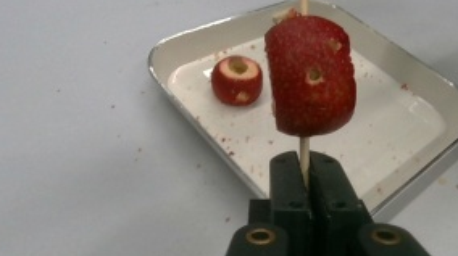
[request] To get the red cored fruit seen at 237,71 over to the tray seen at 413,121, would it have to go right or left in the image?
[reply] right
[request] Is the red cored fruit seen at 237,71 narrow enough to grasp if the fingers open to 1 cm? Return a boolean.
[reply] false
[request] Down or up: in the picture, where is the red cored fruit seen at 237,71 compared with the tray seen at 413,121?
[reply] up
